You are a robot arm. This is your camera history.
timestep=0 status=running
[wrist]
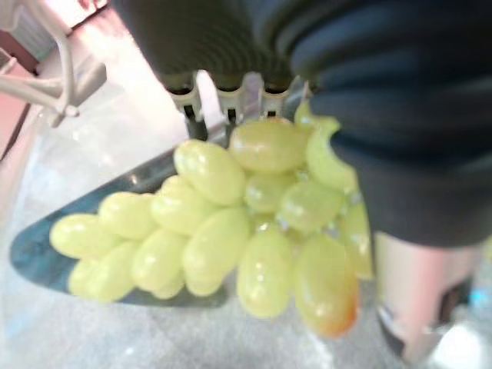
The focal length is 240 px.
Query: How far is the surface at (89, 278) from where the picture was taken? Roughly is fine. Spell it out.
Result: ten centimetres
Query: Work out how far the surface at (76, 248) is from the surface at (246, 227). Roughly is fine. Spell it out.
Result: seven centimetres
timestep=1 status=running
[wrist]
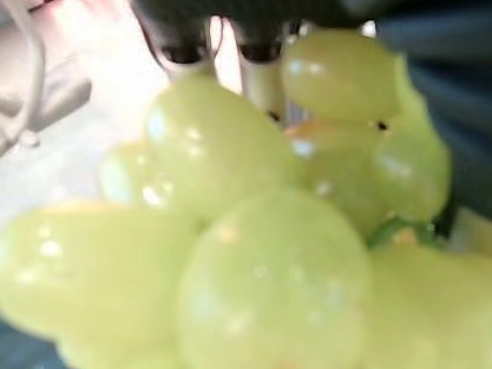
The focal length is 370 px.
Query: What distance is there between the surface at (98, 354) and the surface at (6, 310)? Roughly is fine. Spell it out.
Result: two centimetres
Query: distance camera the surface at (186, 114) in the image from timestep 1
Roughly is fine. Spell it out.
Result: eight centimetres
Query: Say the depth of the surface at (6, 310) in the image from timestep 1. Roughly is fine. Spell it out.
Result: seven centimetres
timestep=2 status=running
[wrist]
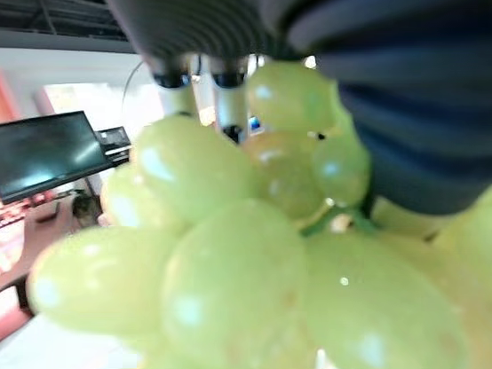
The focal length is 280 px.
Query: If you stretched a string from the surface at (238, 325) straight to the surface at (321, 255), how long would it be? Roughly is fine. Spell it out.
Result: three centimetres
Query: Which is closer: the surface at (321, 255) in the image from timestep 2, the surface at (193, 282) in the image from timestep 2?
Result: the surface at (193, 282) in the image from timestep 2
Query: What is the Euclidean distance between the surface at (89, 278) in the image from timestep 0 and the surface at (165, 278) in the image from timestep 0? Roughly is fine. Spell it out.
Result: four centimetres
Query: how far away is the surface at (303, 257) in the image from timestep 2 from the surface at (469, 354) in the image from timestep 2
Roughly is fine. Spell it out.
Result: four centimetres
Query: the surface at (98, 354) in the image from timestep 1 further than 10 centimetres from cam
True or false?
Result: false
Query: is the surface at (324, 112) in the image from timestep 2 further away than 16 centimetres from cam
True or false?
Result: false
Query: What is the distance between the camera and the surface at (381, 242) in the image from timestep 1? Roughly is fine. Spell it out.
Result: eight centimetres
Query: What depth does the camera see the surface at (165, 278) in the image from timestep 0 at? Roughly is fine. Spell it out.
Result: nine centimetres
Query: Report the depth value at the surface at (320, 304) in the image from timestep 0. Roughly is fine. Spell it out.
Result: seven centimetres
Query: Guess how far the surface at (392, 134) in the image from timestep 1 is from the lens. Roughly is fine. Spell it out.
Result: eight centimetres
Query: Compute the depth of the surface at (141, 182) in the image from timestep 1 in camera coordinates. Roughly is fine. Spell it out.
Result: eight centimetres
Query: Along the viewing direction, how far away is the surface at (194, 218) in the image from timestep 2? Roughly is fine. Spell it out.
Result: seven centimetres
